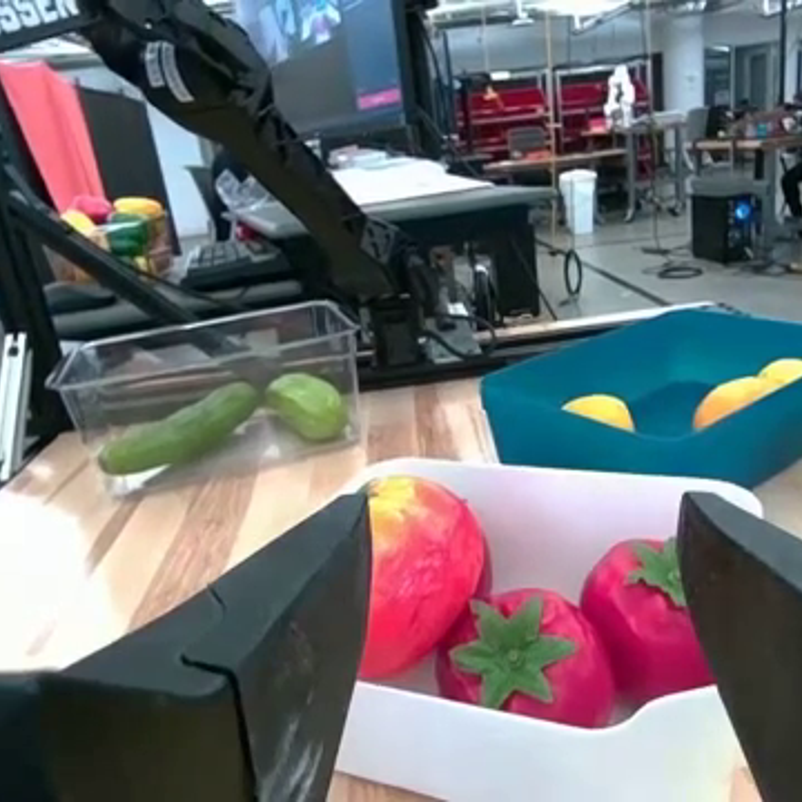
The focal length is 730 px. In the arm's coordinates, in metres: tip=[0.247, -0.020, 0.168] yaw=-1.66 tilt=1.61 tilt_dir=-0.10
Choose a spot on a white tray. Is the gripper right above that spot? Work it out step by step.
White tray: at (515, 747)
Spot straight below the gripper: below the image
Error right in the image ≈ -0.002 m
Error up in the image ≈ 0.095 m
Image right, in the arm's axes = (cos(yaw), sin(yaw)) = (cos(-1.66), sin(-1.66)) = (-0.089, -0.996)
Image up, in the arm's axes = (-sin(yaw), cos(yaw)) = (0.996, -0.089)
Move = error right × image right + error up × image up = -0.002 × (-0.089, -0.996) + 0.095 × (0.996, -0.089) = (0.095, -0.006) m
New position = tip + move = (0.247, -0.020) + (0.095, -0.006) = (0.342, -0.026) m
Length of the move = √(0.095² + (-0.006)²) = 0.095 m
Lined up (within 0.02 m)? 0.095 ≥ 0.02, so no
